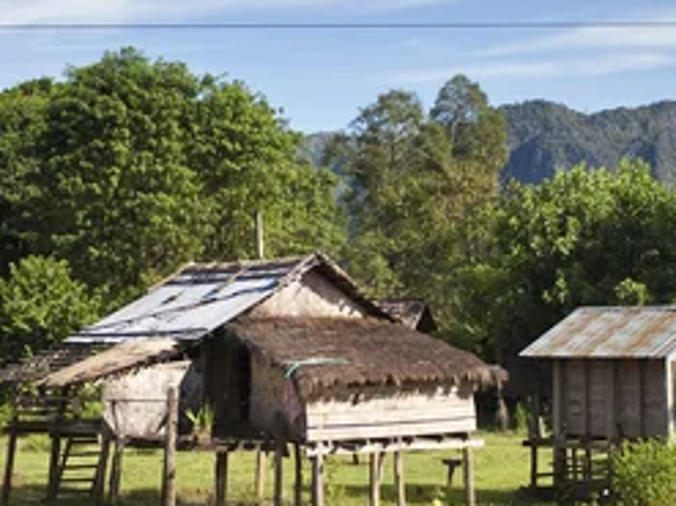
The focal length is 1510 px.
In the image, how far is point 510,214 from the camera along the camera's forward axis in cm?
4685

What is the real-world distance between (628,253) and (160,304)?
721 inches

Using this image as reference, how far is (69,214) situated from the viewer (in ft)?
162

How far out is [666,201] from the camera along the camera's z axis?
44685 mm

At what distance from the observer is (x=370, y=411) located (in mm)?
27338

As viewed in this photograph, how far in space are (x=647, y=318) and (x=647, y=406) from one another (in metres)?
2.07

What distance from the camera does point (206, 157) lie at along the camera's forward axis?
51.0 meters

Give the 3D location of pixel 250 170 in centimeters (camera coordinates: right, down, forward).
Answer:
(-296, -276, 5113)

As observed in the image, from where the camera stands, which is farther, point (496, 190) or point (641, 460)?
point (496, 190)

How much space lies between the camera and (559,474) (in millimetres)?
30439

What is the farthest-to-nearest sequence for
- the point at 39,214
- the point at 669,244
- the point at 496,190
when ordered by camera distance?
the point at 496,190 > the point at 39,214 > the point at 669,244

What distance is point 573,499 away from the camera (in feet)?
98.7

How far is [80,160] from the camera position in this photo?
161 feet

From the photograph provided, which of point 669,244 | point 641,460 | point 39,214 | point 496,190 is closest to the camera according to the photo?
point 641,460

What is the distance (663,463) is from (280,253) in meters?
28.1

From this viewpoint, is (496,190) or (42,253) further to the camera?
(496,190)

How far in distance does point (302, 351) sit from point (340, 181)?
122ft

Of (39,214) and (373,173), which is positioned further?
(373,173)

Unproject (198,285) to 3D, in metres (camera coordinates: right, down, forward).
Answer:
(-2.89, 0.68, 31.22)

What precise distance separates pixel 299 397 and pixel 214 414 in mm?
2939

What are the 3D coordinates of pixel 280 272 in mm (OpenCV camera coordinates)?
(-1122, 377, 29482)

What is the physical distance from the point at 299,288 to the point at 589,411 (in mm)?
6343

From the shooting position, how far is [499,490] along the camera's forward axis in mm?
32573
